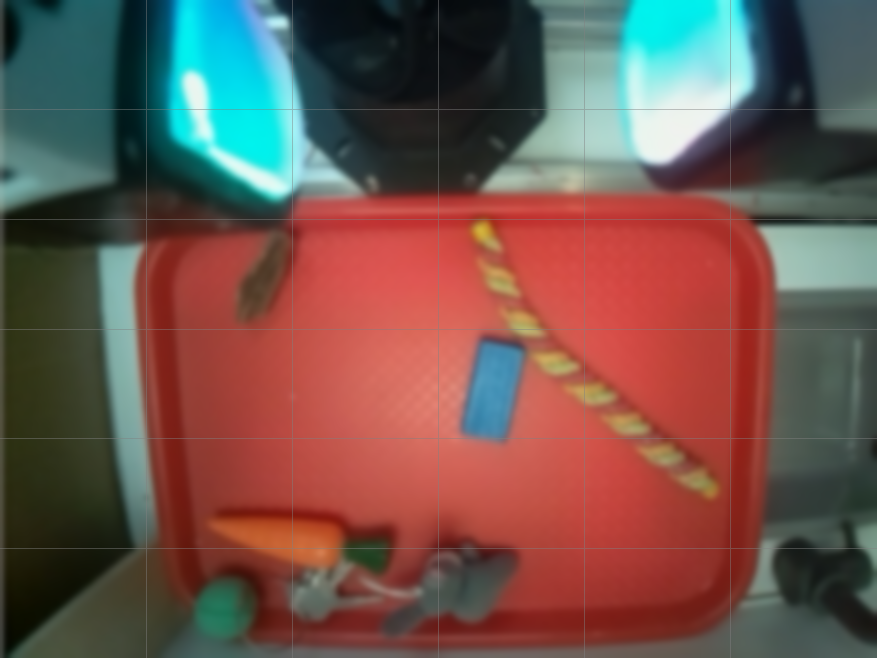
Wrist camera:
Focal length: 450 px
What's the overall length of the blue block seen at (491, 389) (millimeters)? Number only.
63

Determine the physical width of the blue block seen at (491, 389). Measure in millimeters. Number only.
29

